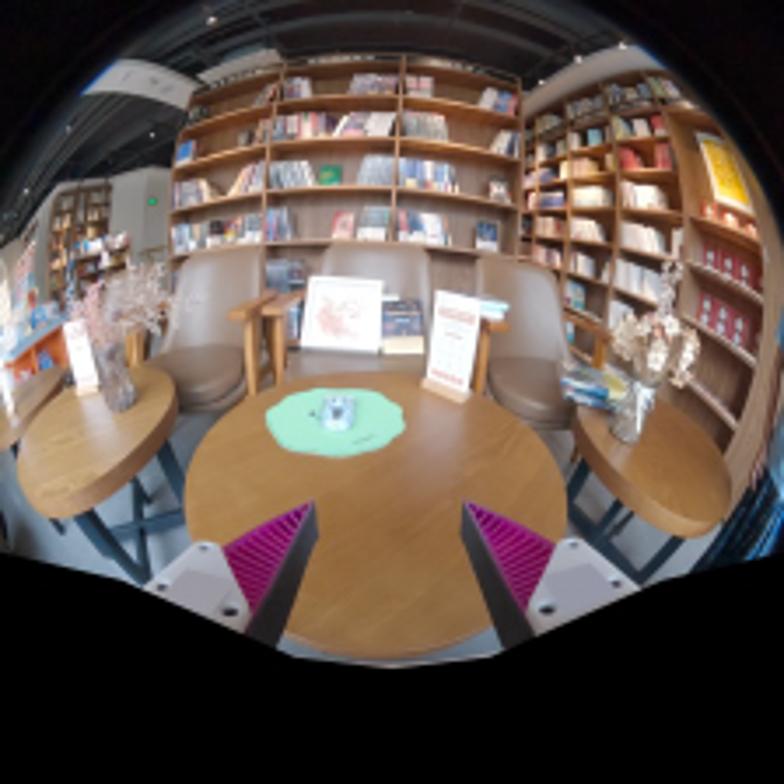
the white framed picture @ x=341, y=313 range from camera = 113.3 cm
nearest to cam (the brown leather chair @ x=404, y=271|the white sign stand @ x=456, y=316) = the white sign stand
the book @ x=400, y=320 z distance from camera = 113.8 cm
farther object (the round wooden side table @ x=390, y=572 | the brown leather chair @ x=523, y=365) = the brown leather chair
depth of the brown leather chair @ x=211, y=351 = 107.3 cm
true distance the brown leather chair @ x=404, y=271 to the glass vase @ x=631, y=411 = 98.4 cm
